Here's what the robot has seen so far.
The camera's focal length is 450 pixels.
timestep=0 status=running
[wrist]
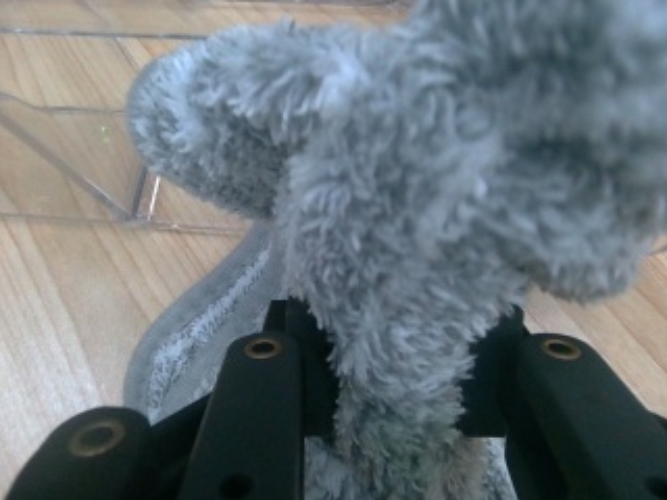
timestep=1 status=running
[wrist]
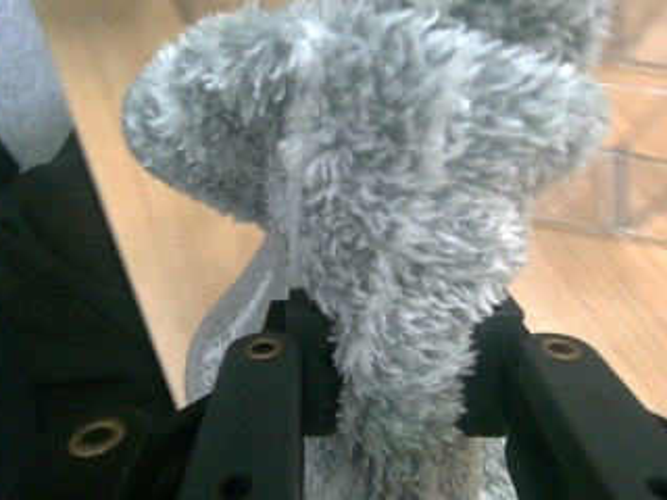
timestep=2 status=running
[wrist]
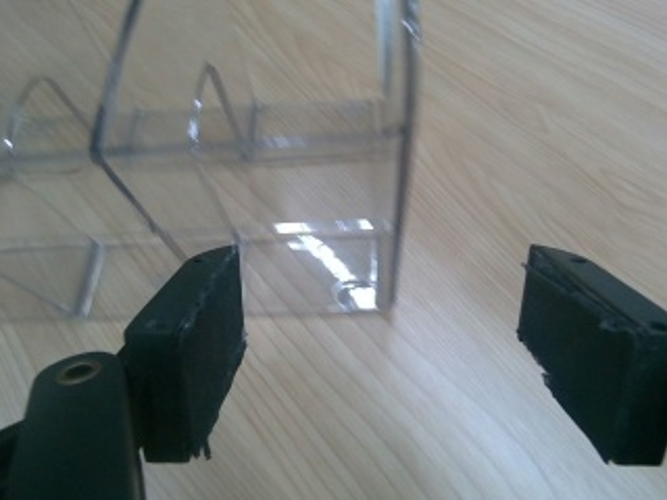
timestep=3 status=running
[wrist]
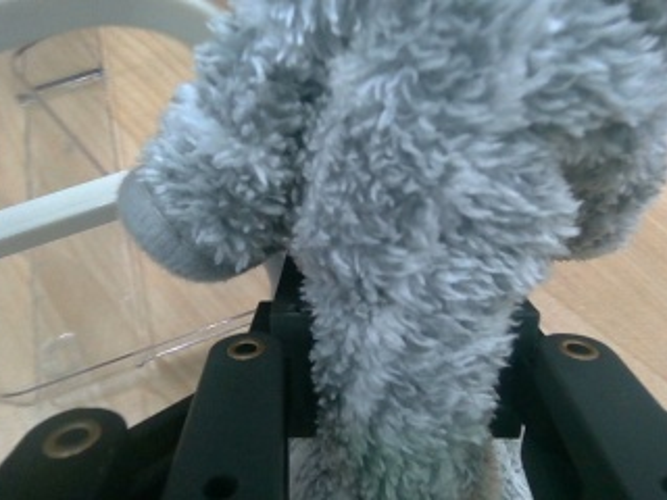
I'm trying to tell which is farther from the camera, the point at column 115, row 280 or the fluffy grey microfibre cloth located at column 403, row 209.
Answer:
the point at column 115, row 280
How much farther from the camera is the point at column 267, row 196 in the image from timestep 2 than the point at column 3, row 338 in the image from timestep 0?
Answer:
12.3 centimetres
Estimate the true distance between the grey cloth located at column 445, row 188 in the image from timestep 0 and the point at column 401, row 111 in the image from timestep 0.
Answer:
1.2 centimetres
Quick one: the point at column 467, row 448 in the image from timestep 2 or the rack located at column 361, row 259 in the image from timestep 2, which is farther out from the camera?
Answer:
the rack located at column 361, row 259 in the image from timestep 2
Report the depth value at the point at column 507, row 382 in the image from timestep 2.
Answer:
19.7 centimetres
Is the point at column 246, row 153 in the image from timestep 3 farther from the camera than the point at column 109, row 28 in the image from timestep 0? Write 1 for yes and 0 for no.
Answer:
0
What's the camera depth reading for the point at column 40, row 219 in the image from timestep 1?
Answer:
29.3 centimetres
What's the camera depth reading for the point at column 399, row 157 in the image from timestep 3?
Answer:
6.4 centimetres
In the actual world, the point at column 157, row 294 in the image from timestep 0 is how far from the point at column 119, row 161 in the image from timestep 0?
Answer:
5.0 centimetres
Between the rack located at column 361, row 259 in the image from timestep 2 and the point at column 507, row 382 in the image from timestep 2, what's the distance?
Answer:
9.0 centimetres
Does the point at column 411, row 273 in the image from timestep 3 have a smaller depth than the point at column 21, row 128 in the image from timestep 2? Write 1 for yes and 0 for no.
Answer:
1
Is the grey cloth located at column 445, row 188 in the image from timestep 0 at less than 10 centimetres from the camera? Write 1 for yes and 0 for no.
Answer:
1
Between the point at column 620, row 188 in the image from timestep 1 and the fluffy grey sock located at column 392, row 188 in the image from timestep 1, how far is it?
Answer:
17.1 centimetres
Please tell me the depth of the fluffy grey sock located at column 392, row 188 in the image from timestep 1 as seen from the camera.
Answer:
6.9 centimetres
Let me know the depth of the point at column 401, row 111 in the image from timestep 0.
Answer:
6.1 centimetres
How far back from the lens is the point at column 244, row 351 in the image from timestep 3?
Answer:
7.5 centimetres
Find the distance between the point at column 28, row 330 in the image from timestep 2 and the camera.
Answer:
23.1 centimetres
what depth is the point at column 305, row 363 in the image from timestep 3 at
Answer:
7.8 centimetres
